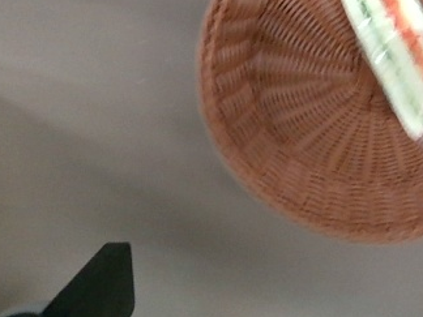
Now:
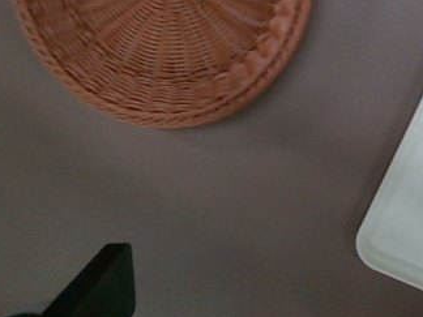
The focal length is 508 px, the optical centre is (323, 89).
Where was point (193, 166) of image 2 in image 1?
[411, 260]
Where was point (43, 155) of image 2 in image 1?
[247, 270]
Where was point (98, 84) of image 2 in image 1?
[314, 205]
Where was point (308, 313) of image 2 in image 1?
out of view
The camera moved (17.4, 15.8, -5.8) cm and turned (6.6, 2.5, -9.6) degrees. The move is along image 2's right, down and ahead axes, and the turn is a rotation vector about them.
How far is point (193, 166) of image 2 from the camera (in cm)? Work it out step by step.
Same point in image 1: (411, 260)
Lens distortion: small
Without the rotation = (411, 260) rotated by (-6.6, -2.5, 9.6) degrees = (356, 338)
Shift in y = 338 - 166 = 172 px
Pixels from centre = 338 - 89 = 249 px
Depth = (focal length * move down - pixels from centre * move ahead) / shift = (508 * 15.8 - 249 * (-5.8)) / 172 = (8026.4 - (-1444.2)) / 172 = 9470.6 / 172 = 55.1 cm
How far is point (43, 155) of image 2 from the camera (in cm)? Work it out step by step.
Same point in image 1: (247, 270)
Lens distortion: small
Without the rotation = (247, 270) rotated by (-6.6, -2.5, 9.6) degrees = (184, 322)
Shift in y = 322 - 155 = 167 px
Pixels from centre = 322 - 89 = 233 px
Depth = (focal length * move down - pixels from centre * move ahead) / shift = (508 * 15.8 - 233 * (-5.8)) / 167 = (8026.4 - (-1351.4)) / 167 = 9377.8 / 167 = 56.2 cm
